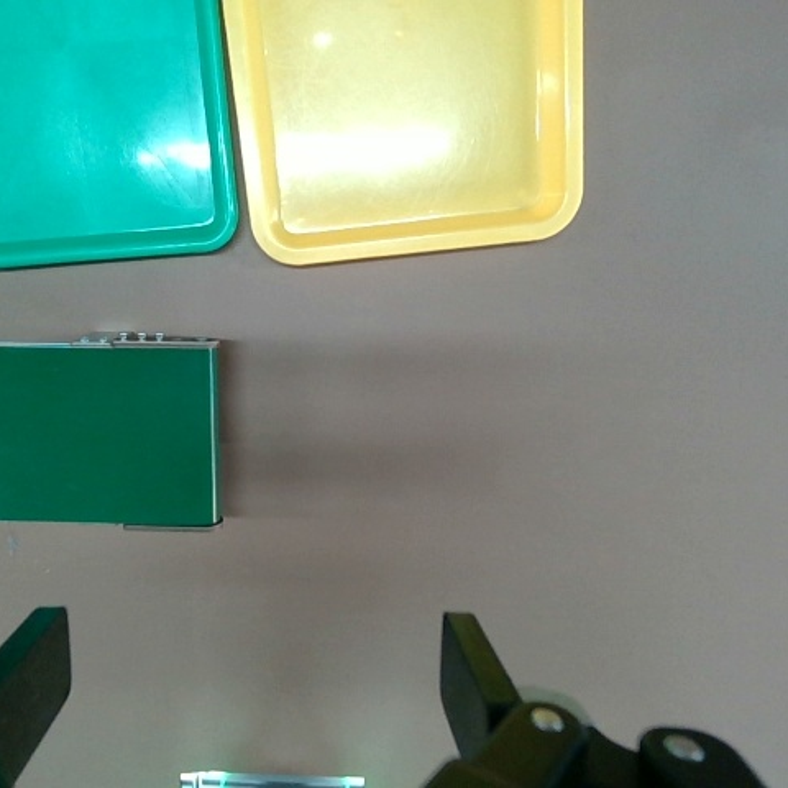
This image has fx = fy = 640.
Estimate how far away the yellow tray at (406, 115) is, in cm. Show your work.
True span ≈ 26.8 cm
Edges: (242, 132), (583, 132)
Apparent span = 583 - 242 = 341 px
Depth = focal length * true span / apparent span = 640 * 26.8 / 341 = 50.3 cm
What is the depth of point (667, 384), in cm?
55.9
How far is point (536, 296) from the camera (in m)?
0.54
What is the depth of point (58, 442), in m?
0.52
